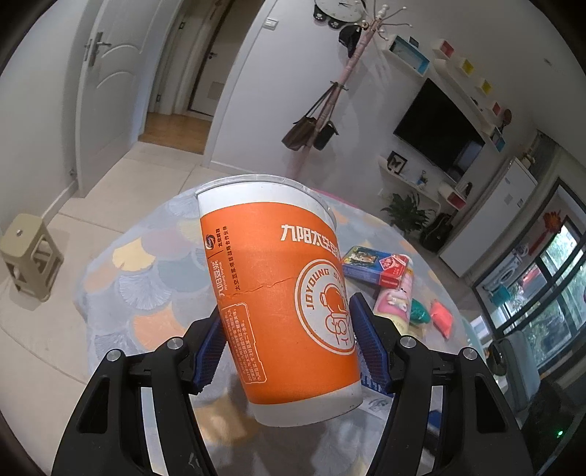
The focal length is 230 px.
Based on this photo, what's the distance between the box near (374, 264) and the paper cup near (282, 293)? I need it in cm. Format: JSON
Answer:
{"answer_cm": 22.8}
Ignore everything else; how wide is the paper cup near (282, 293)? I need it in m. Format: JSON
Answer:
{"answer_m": 0.060}
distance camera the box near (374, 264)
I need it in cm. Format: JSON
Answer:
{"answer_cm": 28.8}
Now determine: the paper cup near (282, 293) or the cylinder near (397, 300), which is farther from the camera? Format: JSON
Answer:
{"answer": "cylinder"}
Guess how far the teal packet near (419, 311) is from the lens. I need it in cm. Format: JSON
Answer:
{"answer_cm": 28.0}
